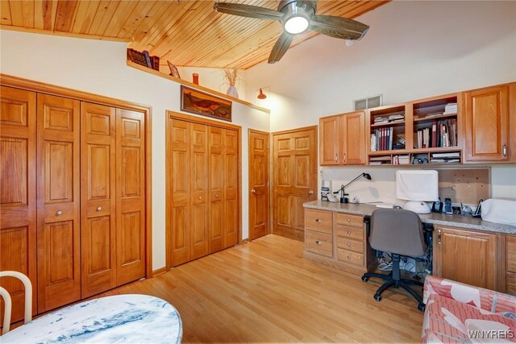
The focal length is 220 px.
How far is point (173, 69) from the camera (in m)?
3.14
